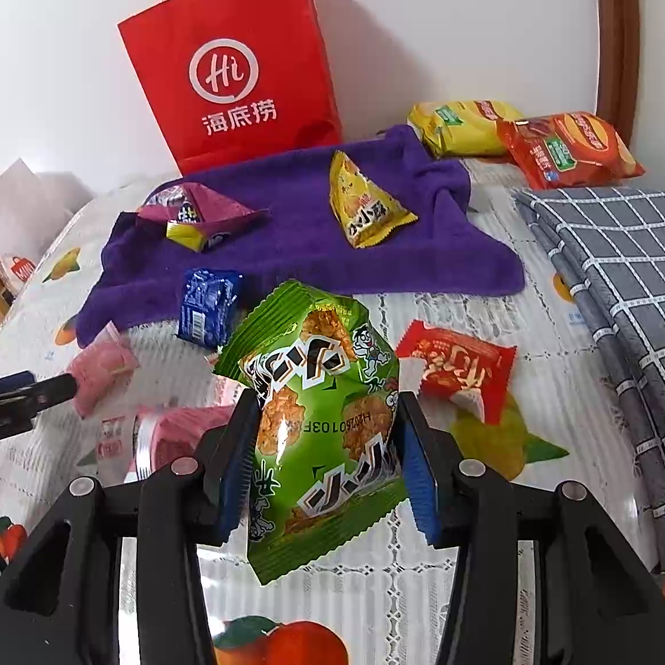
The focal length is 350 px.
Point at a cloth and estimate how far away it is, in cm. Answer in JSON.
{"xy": [438, 253], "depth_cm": 23.8}
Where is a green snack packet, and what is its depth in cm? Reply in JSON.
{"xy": [323, 373], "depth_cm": 9.6}
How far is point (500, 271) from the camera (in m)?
0.239
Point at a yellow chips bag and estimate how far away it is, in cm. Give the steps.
Location: (365, 209)
Endpoints: (341, 226), (376, 185)
Apparent span = sqrt((376 - 341)^2 + (226 - 185)^2) = 54 px
True span ≈ 4.6 cm
Depth = focal length * true span / apparent span = 350 * 4.6 / 54 = 29.8 cm
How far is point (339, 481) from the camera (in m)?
0.090
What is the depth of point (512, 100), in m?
0.435
